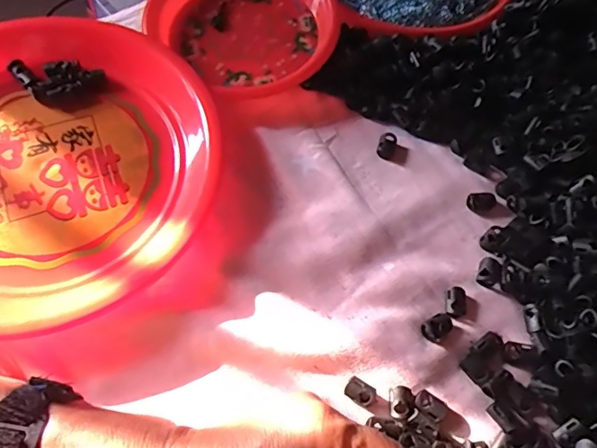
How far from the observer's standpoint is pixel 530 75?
0.42 m

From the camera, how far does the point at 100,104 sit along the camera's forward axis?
390mm

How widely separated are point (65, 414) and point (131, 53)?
10.61 inches

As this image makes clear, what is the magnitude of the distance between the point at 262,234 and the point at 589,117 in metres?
0.28

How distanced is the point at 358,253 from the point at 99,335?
0.596ft

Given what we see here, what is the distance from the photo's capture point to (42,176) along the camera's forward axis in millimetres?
357

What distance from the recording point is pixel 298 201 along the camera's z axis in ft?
1.24

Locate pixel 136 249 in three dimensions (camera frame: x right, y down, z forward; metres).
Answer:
(-0.112, 0.018, 0.344)

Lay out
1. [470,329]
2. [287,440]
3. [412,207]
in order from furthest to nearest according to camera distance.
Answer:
[412,207]
[470,329]
[287,440]

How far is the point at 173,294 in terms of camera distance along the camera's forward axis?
12.70 inches

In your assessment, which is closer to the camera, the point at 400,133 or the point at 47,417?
the point at 47,417

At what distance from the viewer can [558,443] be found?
12.32 inches

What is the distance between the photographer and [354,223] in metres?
0.37

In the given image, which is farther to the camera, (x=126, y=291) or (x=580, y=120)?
(x=580, y=120)

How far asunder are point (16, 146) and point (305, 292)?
0.24m

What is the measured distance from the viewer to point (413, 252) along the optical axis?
368 mm

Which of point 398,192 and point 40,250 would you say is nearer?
point 40,250

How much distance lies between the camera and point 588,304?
1.098 feet

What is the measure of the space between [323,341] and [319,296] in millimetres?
33

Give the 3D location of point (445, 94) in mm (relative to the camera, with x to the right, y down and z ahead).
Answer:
(122, -108, 417)

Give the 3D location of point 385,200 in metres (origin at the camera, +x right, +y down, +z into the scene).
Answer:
(0.067, -0.018, 0.384)

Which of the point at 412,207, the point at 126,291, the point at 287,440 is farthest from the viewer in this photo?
the point at 412,207

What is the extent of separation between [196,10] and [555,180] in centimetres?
33.3
